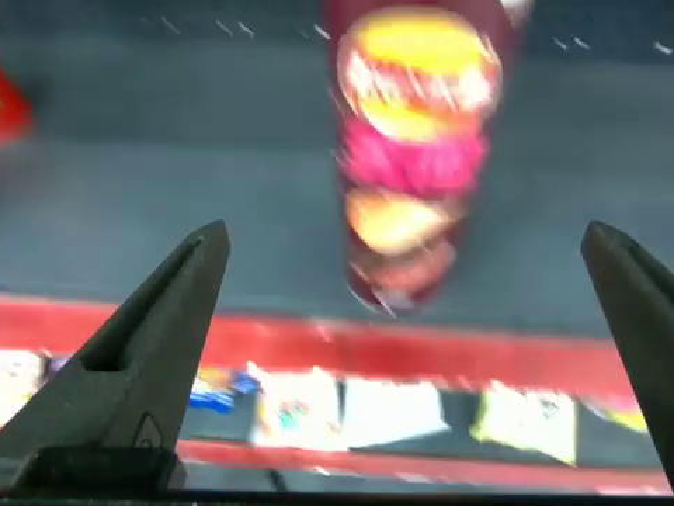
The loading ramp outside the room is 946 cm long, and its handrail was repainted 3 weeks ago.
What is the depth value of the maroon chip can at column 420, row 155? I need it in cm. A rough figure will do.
About 18cm.
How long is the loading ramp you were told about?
946 cm
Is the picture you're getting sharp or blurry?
It is quite blurry, especially beyond the gripper jaws.
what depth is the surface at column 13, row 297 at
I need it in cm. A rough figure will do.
About 29cm.
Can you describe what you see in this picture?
A maroon can with a yellow and red logo is on a dark surface between two dark gripper jaws, with red strips and several colorful packets below it.
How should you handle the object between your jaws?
Close gently around its sides so it isn't crushed or knocked over.
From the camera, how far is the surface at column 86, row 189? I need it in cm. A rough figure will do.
About 34cm.
